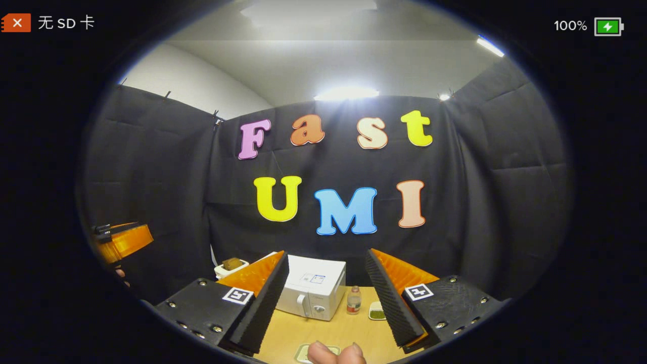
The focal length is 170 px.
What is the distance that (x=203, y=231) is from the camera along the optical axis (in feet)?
2.991

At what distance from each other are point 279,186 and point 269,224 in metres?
0.269

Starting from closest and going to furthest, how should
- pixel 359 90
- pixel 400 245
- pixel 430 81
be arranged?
pixel 400 245 < pixel 430 81 < pixel 359 90

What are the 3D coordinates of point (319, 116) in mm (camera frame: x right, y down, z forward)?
(-32, -495, 934)

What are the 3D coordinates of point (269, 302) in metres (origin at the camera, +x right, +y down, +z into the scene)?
(-0.036, 0.085, 0.074)

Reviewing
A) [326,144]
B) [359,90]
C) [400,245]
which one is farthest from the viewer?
[359,90]

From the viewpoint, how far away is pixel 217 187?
991 millimetres

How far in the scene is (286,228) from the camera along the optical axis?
2.944ft

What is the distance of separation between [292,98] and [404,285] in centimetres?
299.2

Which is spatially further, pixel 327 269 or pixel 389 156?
pixel 389 156

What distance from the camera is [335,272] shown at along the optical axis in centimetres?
56.8

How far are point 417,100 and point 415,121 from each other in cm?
23.1

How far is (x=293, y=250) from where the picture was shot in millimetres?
875

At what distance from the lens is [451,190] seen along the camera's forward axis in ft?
2.309

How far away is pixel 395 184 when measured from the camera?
2.616 feet

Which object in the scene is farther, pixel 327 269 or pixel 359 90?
pixel 359 90

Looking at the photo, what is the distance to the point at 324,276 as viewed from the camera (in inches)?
21.22

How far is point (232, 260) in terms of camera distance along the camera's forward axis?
0.689m

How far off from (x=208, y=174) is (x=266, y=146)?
56.7cm

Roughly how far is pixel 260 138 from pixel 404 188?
961 millimetres

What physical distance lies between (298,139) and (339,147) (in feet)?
0.861

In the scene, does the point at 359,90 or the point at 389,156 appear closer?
the point at 389,156

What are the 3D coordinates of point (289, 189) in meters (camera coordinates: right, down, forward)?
(-0.198, 0.027, 0.913)
